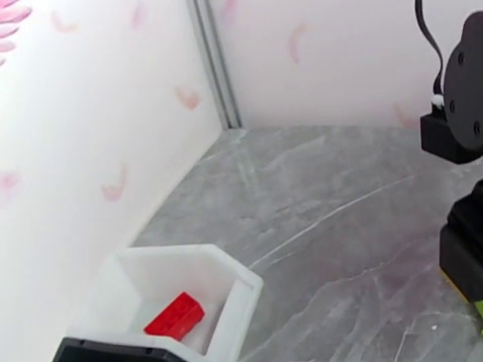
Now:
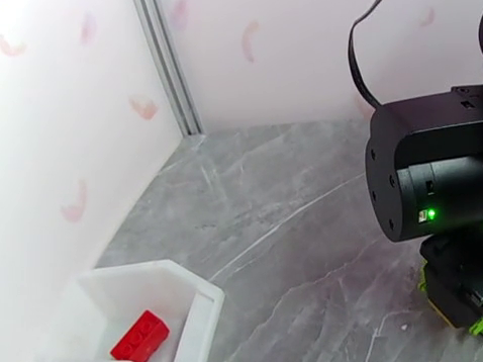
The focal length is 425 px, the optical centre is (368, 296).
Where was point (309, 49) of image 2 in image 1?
[355, 55]
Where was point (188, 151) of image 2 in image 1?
[228, 143]
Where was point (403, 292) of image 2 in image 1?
[435, 295]
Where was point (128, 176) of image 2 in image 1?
[168, 163]
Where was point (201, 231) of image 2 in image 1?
[240, 221]
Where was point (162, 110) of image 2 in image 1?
[204, 102]
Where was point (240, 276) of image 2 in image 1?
[278, 267]
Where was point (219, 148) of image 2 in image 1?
[260, 143]
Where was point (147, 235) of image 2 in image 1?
[185, 221]
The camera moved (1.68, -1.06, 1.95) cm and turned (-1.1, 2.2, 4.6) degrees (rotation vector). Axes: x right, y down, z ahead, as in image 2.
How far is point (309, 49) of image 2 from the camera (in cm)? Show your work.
Same point in image 1: (355, 55)
Lens distortion: too large to triangulate
Depth by eye ≈ 59.5 cm
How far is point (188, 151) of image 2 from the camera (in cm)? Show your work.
Same point in image 1: (228, 143)
Lens distortion: too large to triangulate
Depth by eye ≈ 65.1 cm
